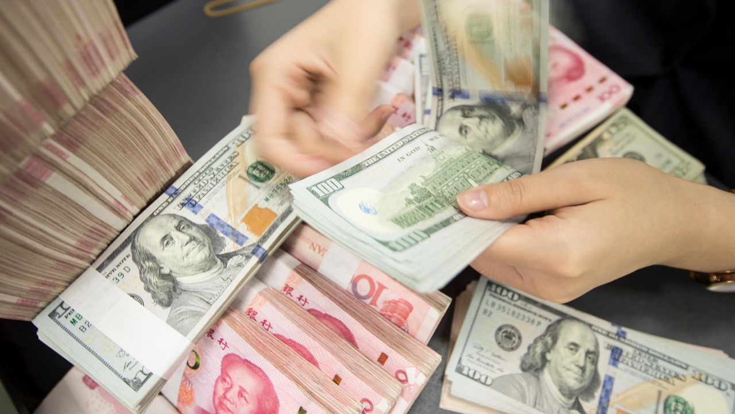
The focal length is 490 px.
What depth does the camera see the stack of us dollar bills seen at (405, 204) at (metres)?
Seen from the camera, the stack of us dollar bills seen at (405, 204) lies at a depth of 0.223 m.
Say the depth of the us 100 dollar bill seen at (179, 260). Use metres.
Measured from the camera, the us 100 dollar bill seen at (179, 260) is 0.235 m away.
